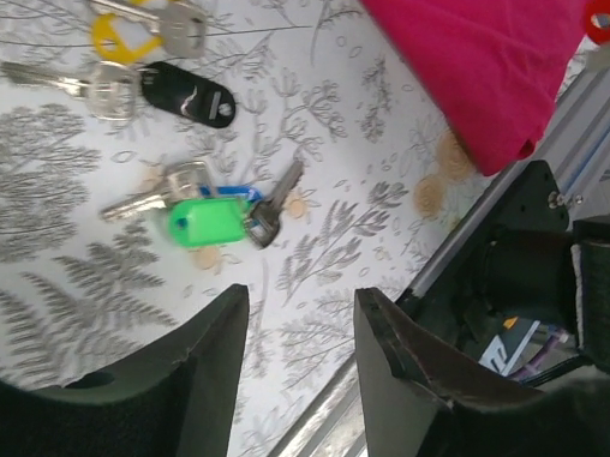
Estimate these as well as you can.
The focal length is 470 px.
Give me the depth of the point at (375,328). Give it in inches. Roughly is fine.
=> 4 inches.
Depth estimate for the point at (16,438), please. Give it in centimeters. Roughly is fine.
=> 4 centimeters.
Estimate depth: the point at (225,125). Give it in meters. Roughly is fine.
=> 0.24 meters.
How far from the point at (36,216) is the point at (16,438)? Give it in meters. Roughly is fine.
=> 0.18 meters.
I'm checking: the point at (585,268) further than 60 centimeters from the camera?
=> No.
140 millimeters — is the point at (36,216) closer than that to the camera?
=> No.
